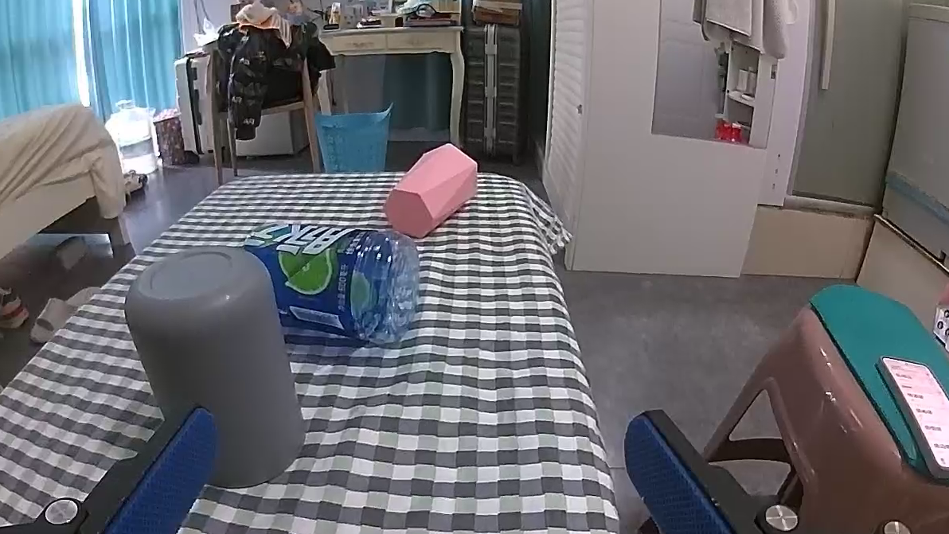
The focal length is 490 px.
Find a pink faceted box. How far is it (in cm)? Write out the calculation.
Location: (430, 192)
Edge pixels: (408, 169), (453, 214)
Size in the image = √((453 - 408)² + (214 - 169)²) = 64 px
Physical size ≈ 6.0 cm
Distance from the camera = focal length · physical size / size in the image = 490 · 6.0 / 64 = 45.9 cm
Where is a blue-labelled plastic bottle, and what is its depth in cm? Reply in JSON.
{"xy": [337, 290], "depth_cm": 27.7}
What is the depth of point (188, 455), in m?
0.089
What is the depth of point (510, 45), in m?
2.154
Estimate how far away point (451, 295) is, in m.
0.360
